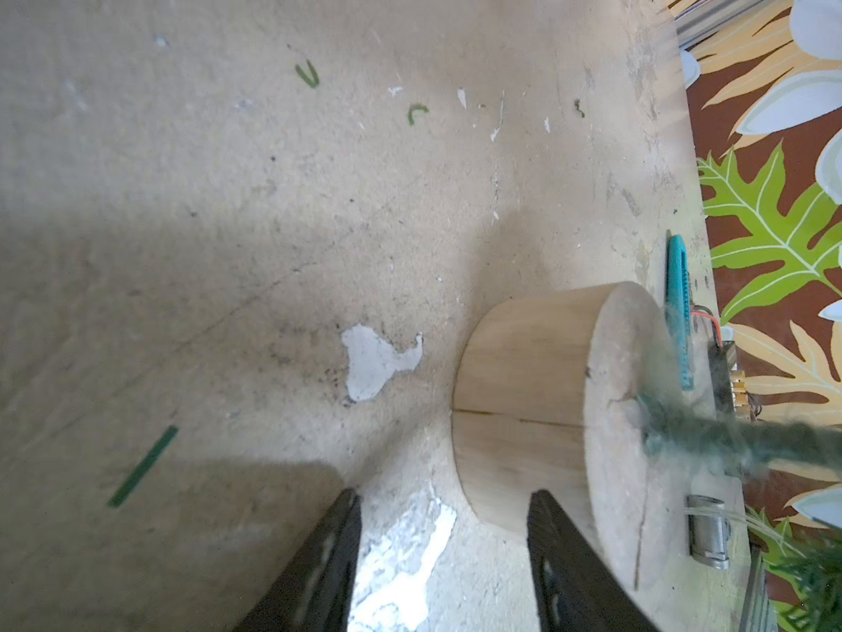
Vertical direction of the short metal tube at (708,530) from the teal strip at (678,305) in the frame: down
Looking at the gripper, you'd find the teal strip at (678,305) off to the right in this shot.
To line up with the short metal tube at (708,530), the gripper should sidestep right.
